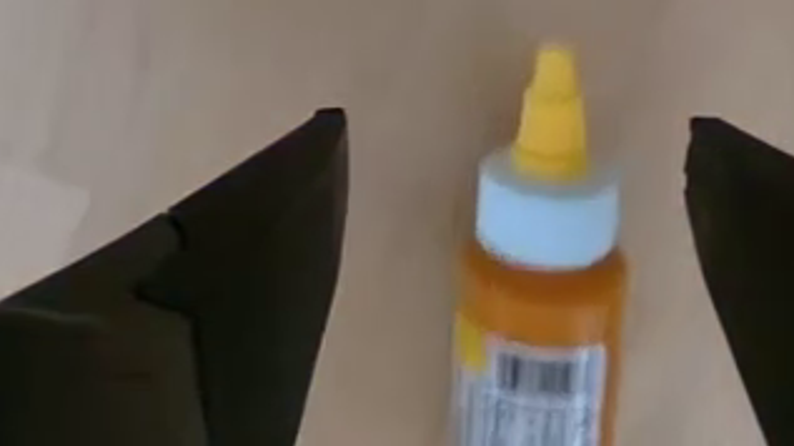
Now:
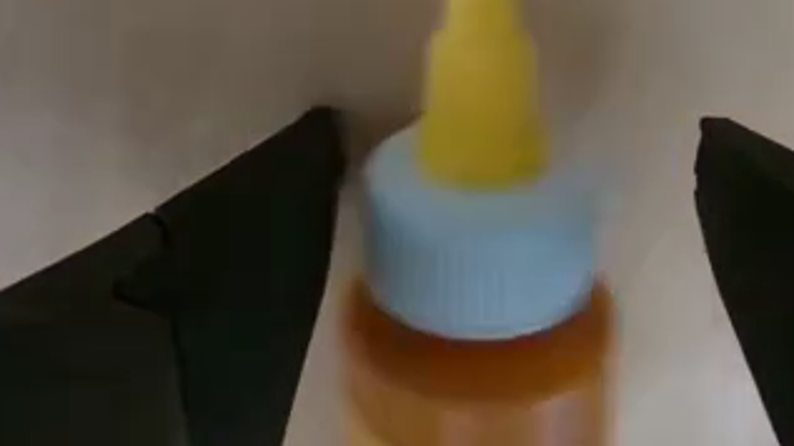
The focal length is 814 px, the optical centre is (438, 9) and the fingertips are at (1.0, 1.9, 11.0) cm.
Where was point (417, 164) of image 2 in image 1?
[509, 167]
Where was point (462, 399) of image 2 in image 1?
[530, 302]
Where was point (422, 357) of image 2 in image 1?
[507, 276]
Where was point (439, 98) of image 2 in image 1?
[527, 126]
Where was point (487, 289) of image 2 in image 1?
[547, 240]
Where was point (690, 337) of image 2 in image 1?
[684, 305]
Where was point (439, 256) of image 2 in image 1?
[521, 216]
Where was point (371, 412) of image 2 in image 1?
[474, 306]
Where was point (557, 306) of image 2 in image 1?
[591, 256]
